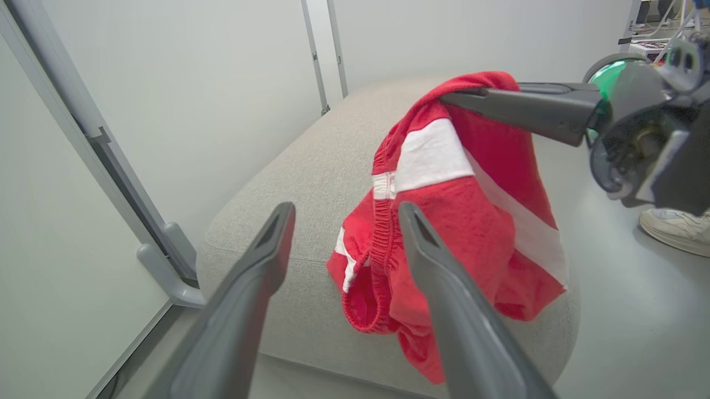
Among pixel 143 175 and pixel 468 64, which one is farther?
pixel 468 64

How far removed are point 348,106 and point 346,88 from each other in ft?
2.47

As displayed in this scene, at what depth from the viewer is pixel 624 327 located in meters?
0.51

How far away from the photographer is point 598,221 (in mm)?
756

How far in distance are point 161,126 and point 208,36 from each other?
0.32 meters

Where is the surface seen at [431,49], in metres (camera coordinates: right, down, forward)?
(0.354, -0.652, 1.237)

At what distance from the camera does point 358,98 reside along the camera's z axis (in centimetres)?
90.7

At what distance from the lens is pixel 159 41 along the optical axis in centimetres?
63.0

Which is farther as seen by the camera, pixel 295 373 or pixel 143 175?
pixel 143 175

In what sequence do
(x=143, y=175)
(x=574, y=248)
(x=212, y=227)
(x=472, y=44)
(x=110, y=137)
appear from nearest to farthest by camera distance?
1. (x=212, y=227)
2. (x=110, y=137)
3. (x=143, y=175)
4. (x=574, y=248)
5. (x=472, y=44)

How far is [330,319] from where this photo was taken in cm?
35.0

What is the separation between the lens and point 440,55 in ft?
4.07

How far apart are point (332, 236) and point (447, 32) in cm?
119.7

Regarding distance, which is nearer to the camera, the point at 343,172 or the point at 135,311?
the point at 343,172

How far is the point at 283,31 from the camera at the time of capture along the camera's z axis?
1.13 meters

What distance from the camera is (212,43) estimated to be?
0.78m

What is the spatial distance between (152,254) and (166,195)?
0.474 ft

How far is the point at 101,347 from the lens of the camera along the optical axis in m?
0.52

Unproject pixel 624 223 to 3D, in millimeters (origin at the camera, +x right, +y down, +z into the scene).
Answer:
(763, 93, 737)

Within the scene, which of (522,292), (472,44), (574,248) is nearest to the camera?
(522,292)

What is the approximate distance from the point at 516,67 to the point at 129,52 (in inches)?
53.78

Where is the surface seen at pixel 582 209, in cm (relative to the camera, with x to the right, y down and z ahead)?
(69.1, 5.7, 80.5)

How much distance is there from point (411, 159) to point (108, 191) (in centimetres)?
65.8
